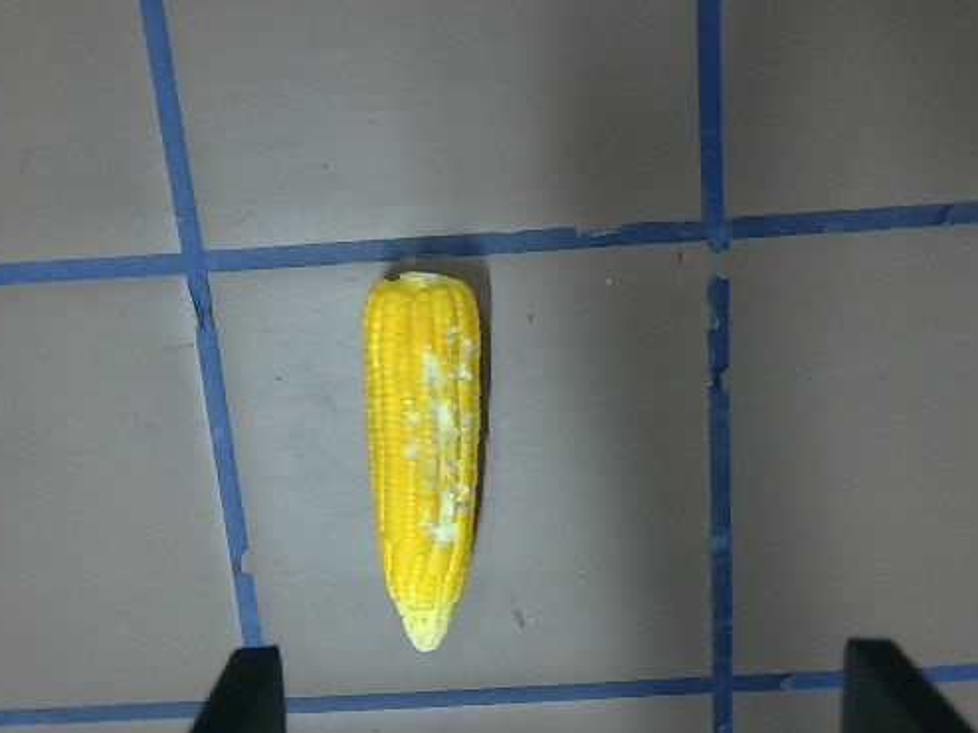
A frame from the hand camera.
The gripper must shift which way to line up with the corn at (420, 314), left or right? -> Left.
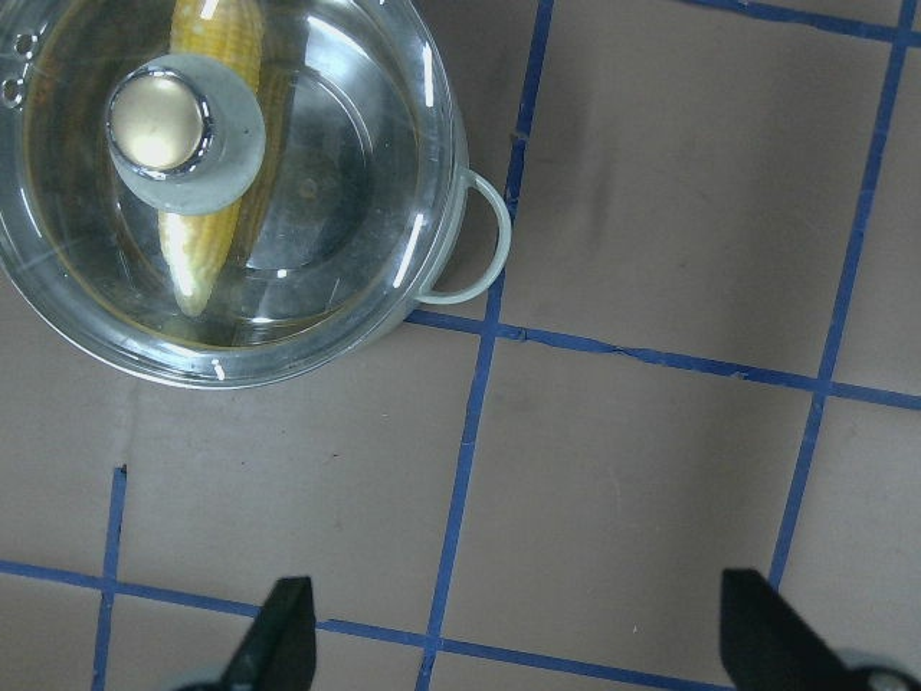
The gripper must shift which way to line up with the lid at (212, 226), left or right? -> Left.
